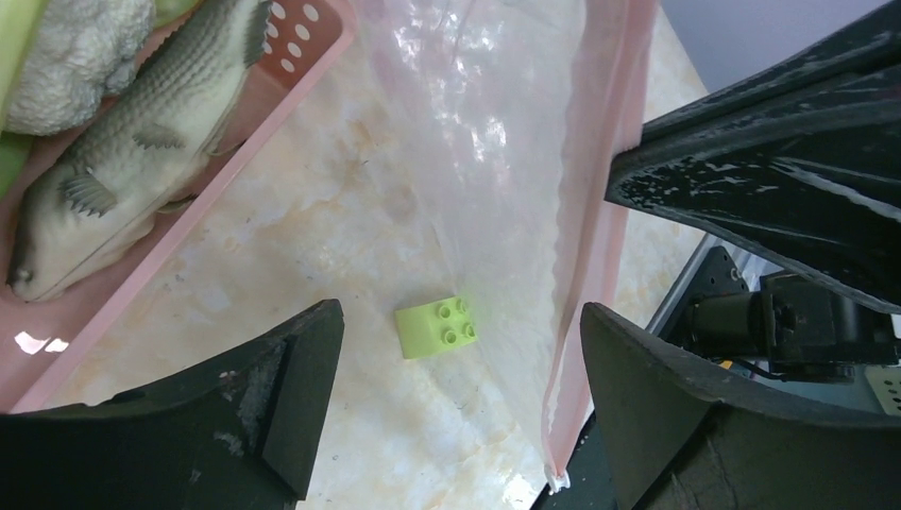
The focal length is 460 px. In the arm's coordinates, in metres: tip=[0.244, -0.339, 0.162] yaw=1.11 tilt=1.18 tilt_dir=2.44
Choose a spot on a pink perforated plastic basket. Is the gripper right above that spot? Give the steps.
Pink perforated plastic basket: pixel (51, 329)
Spot straight below the gripper: (331, 339)
Offset right in the image ≈ -0.129 m
Offset up in the image ≈ -0.001 m
Image right, in the arm's axes = (cos(yaw), sin(yaw)) = (cos(1.11), sin(1.11)) = (0.445, 0.896)
Image up, in the arm's axes = (-sin(yaw), cos(yaw)) = (-0.896, 0.445)
Move = offset right * image right + offset up * image up = -0.129 * (0.445, 0.896) + (-0.001) * (-0.896, 0.445) = (-0.057, -0.116) m
Goal = tip + move = (0.244, -0.339) + (-0.057, -0.116) = (0.187, -0.455) m
Length of the move = sqrt((-0.057)^2 + (-0.116)^2) = 0.129 m
Lined up (within 0.02 m)? 0.129 >= 0.02, so no
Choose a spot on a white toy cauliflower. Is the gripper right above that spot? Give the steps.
White toy cauliflower: pixel (95, 31)
Spot straight below the gripper: (331, 339)
Offset right in the image ≈ -0.123 m
Offset up in the image ≈ 0.112 m
Image right, in the arm's axes = (cos(yaw), sin(yaw)) = (cos(1.11), sin(1.11)) = (0.445, 0.896)
Image up, in the arm's axes = (-sin(yaw), cos(yaw)) = (-0.896, 0.445)
Move = offset right * image right + offset up * image up = -0.123 * (0.445, 0.896) + 0.112 * (-0.896, 0.445) = (-0.155, -0.060) m
Goal = tip + move = (0.244, -0.339) + (-0.155, -0.060) = (0.089, -0.399) m
Length of the move = sqrt((-0.155)^2 + (-0.060)^2) = 0.166 m
Lined up (within 0.02 m)? 0.166 >= 0.02, so no
